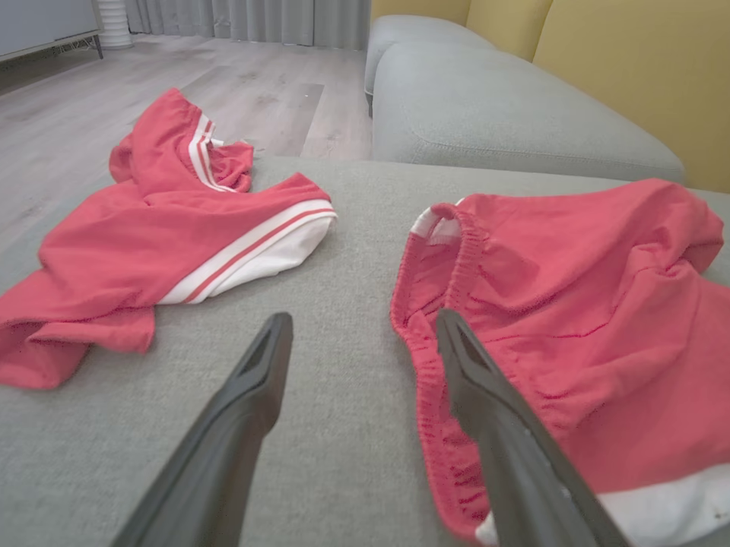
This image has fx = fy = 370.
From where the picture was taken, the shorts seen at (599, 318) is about nine inches away.
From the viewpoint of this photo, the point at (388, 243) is twelve inches away.
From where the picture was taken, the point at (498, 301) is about nine inches away.
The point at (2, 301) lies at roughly eight inches from the camera.
